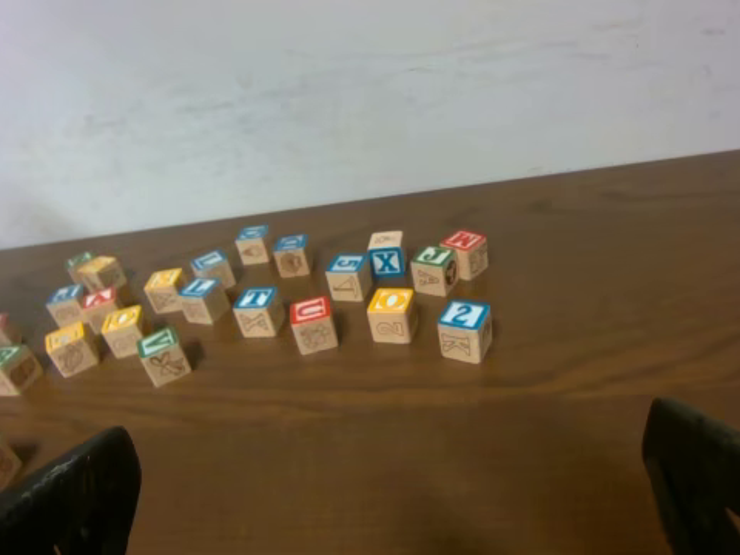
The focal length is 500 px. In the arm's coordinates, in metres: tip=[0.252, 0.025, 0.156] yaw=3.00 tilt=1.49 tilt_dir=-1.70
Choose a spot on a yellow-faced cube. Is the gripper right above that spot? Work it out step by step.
Yellow-faced cube: pixel (390, 313)
Spot straight below the gripper: below the image
Error right in the image ≈ -0.010 m
Error up in the image ≈ 0.241 m
Image right, in the arm's axes = (cos(yaw), sin(yaw)) = (cos(3.00), sin(3.00)) = (-0.990, 0.141)
Image up, in the arm's axes = (-sin(yaw), cos(yaw)) = (-0.141, -0.990)
Move = error right · image right + error up · image up = -0.010 · (-0.990, 0.141) + 0.241 · (-0.141, -0.990) = (-0.024, -0.240) m
Target = tip + move = (0.252, 0.025) + (-0.024, -0.240) = (0.228, -0.215) m
Length of the move = √((-0.024)² + (-0.240)²) = 0.241 m
Lined up (within 0.02 m)? 0.241 ≥ 0.02, so no
